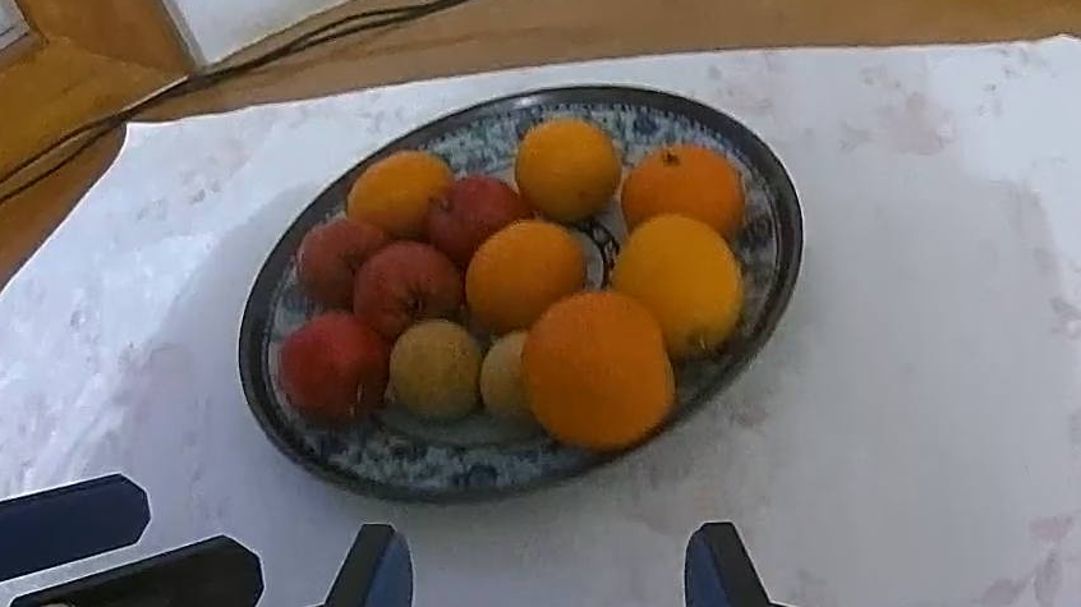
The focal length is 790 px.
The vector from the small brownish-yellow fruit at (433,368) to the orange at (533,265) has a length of 0.038 metres.
